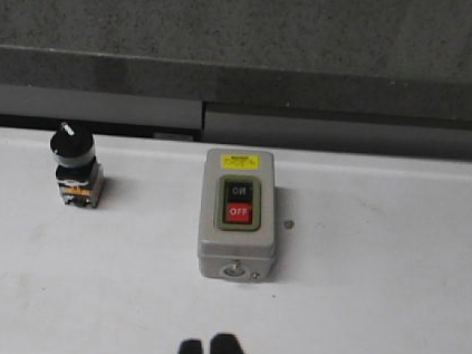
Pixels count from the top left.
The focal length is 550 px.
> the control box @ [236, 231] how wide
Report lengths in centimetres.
5.6 centimetres
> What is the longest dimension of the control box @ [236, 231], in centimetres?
10.8 centimetres
